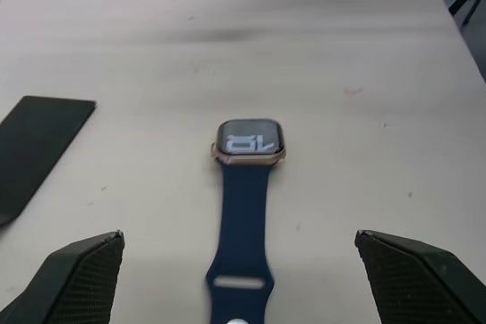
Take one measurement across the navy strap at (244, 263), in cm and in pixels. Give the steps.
Physical span ~ 2.4 cm
Endpoints: (212, 263), (266, 263)
Apparent span = 266 - 212 = 54 px
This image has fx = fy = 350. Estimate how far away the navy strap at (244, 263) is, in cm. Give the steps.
Depth = focal length * physical span / apparent span = 350 * 2.4 / 54 = 15.6 cm
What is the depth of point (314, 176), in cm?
18.1
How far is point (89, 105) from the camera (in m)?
0.237
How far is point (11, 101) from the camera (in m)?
0.254
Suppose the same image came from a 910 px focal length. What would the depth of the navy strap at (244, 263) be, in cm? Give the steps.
Depth = focal length * physical span / apparent span = 910 * 2.4 / 54 = 40.4 cm
